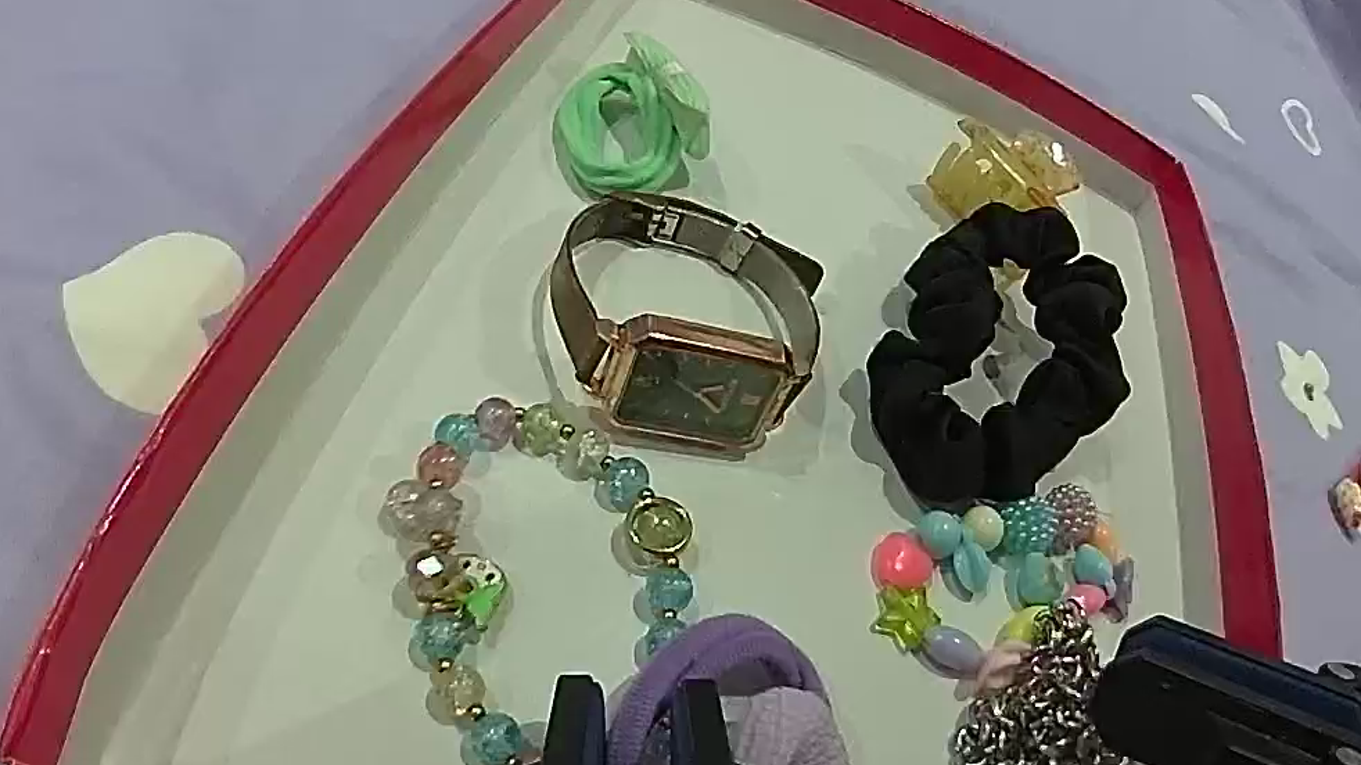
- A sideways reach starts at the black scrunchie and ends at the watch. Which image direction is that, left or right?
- Left.
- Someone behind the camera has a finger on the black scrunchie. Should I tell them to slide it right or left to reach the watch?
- Left.
